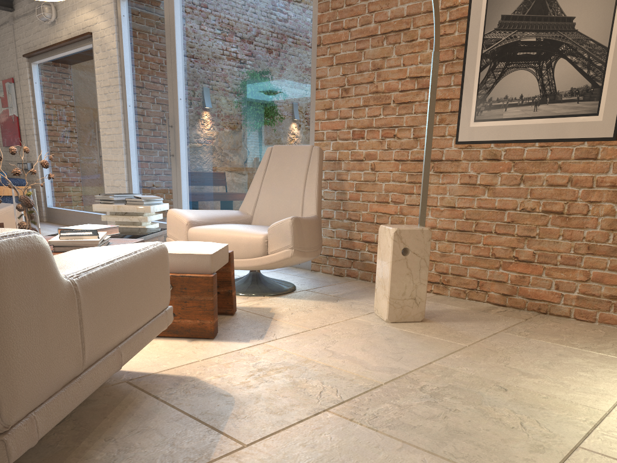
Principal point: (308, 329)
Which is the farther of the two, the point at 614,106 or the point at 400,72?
the point at 400,72

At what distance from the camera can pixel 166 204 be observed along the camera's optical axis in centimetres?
477

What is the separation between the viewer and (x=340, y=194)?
4.06 meters

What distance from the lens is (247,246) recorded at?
10.7 feet

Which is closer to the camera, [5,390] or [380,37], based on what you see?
[5,390]

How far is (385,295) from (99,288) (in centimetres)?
179

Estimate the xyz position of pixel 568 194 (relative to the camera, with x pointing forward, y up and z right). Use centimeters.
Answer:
(296, 76, 147)

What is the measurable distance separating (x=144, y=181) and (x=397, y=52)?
3.60m

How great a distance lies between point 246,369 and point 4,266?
124cm

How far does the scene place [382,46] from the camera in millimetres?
3578

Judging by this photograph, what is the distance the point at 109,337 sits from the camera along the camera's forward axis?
58.0 inches

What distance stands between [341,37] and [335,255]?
61.8 inches

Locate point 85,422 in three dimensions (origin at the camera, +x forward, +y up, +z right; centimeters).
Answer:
(167, -29, -71)

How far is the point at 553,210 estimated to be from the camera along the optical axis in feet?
9.95

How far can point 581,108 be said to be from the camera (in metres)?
2.82

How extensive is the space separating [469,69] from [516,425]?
7.91 ft

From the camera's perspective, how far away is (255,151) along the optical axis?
475 cm

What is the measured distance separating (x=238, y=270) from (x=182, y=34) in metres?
2.61

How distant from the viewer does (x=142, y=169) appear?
6073 millimetres

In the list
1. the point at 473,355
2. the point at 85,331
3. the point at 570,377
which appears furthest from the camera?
the point at 473,355

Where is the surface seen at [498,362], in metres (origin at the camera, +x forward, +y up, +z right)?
(2.32, -0.14, 0.84)

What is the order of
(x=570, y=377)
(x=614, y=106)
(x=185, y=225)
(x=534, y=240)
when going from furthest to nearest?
(x=185, y=225)
(x=534, y=240)
(x=614, y=106)
(x=570, y=377)

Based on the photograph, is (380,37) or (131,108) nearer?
(380,37)
